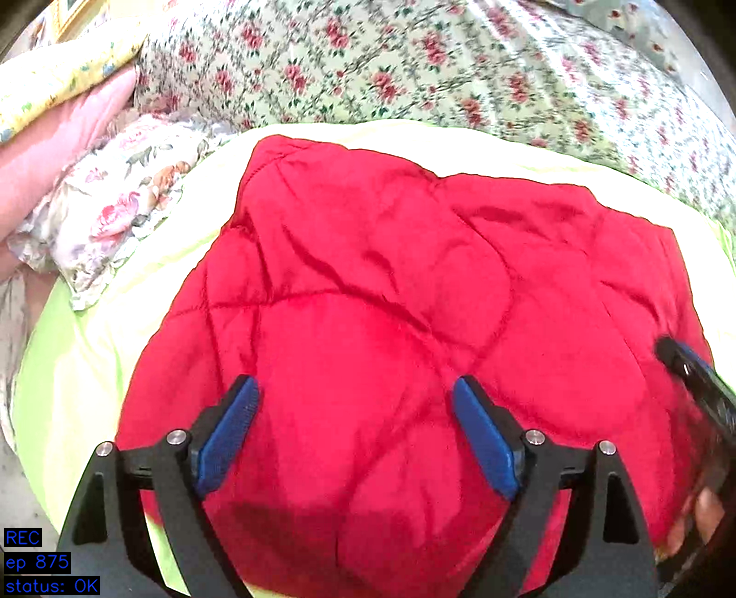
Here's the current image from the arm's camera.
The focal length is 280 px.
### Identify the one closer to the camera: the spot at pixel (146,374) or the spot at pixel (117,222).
spot at pixel (146,374)

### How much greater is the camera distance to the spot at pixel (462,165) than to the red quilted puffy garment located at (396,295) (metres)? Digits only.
0.211

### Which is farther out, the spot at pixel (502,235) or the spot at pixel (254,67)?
spot at pixel (254,67)

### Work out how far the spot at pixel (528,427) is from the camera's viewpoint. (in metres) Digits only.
0.096

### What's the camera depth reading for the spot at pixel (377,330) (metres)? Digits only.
0.127

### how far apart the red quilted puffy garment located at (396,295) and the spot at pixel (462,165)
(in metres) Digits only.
0.300

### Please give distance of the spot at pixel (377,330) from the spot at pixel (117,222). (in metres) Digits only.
0.432

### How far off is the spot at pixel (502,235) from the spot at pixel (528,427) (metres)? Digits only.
0.119

